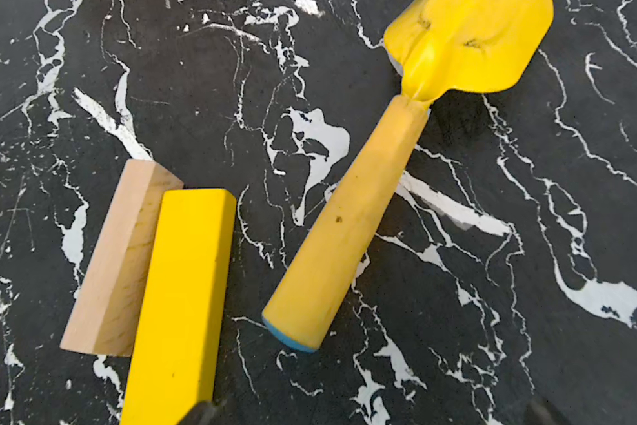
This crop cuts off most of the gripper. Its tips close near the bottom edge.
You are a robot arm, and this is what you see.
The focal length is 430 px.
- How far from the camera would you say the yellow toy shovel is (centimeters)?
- 19 cm
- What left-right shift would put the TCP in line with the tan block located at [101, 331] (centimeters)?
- left by 11 cm
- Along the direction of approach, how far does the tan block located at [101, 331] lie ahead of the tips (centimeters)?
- 6 cm
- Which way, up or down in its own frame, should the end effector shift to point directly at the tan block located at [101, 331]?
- down
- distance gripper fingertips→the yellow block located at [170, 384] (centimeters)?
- 11 cm
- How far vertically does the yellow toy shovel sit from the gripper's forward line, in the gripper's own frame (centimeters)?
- up by 5 cm
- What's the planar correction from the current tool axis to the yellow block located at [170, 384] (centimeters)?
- left by 8 cm / down by 5 cm
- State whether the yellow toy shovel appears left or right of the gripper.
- right
